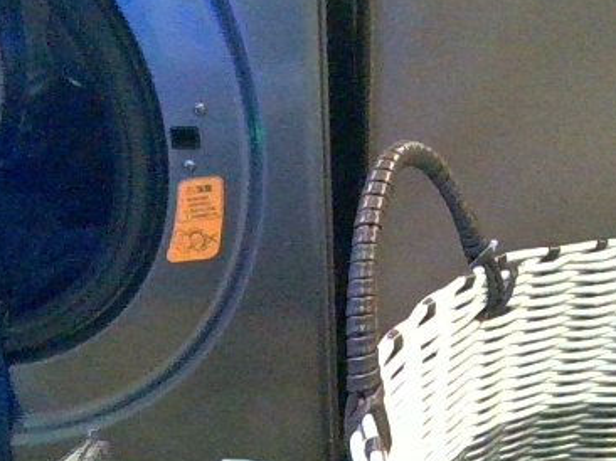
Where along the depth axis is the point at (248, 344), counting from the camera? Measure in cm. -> 49.7 centimeters.
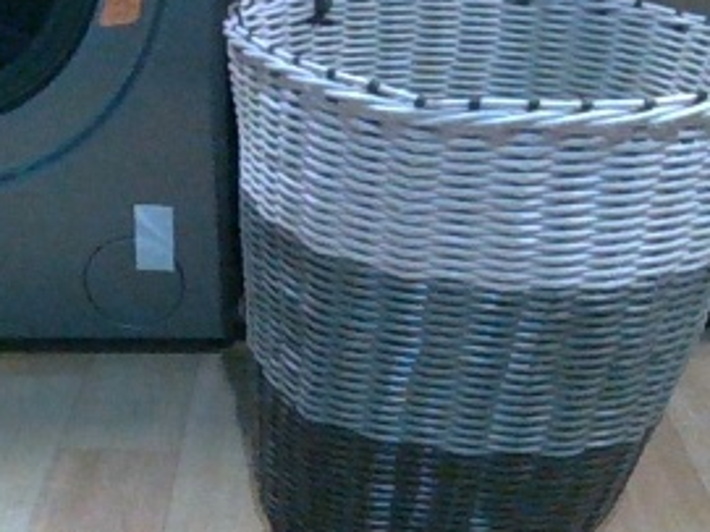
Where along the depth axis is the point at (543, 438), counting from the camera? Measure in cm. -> 75.7 centimeters.
